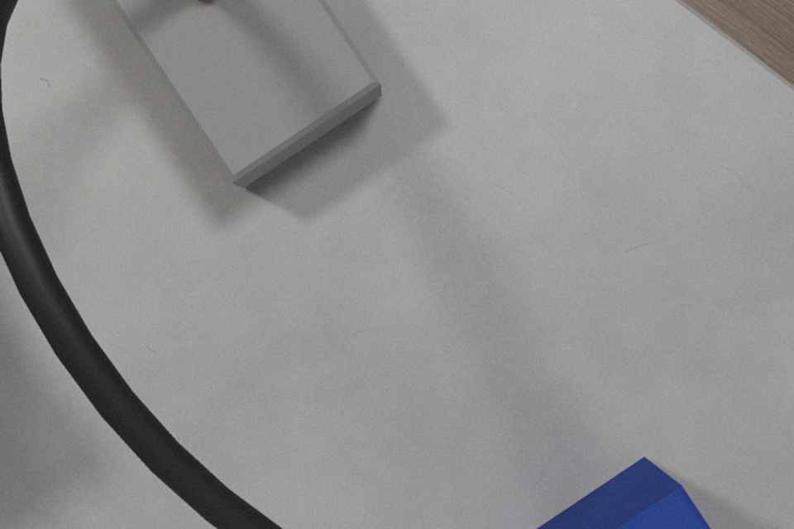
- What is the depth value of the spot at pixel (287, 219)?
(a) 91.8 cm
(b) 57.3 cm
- b
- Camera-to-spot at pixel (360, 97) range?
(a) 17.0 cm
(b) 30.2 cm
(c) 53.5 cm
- c
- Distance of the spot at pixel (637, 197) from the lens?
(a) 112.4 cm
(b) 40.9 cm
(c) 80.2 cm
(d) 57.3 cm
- d
